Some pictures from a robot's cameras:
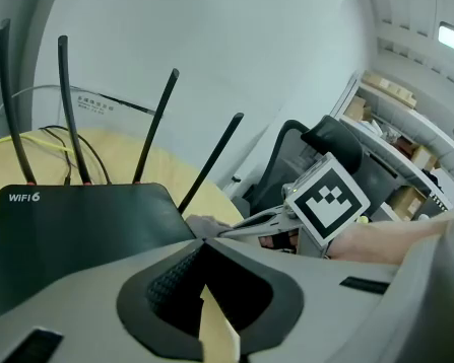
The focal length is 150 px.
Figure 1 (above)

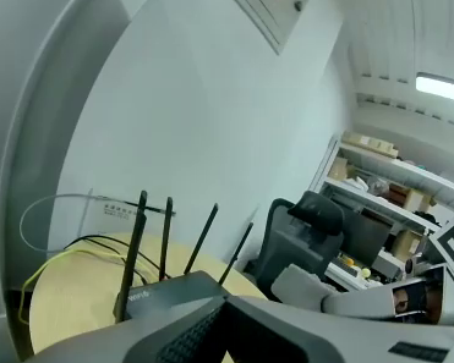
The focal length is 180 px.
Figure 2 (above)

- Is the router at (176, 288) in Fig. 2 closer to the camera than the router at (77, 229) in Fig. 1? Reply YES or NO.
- NO
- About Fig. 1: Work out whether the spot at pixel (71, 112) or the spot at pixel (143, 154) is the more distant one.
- The spot at pixel (143, 154)
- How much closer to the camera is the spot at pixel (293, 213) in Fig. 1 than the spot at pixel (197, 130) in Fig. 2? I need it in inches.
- 18.7 in
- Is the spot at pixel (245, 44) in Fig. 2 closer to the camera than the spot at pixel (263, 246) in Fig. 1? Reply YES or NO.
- NO
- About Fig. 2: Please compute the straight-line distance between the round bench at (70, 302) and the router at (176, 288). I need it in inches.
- Roughly 8.1 in
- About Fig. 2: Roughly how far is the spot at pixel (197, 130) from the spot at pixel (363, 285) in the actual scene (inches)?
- Roughly 60.1 in
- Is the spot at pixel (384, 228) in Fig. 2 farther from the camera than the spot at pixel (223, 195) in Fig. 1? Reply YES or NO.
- YES
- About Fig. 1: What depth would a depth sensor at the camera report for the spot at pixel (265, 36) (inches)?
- Roughly 16.2 in
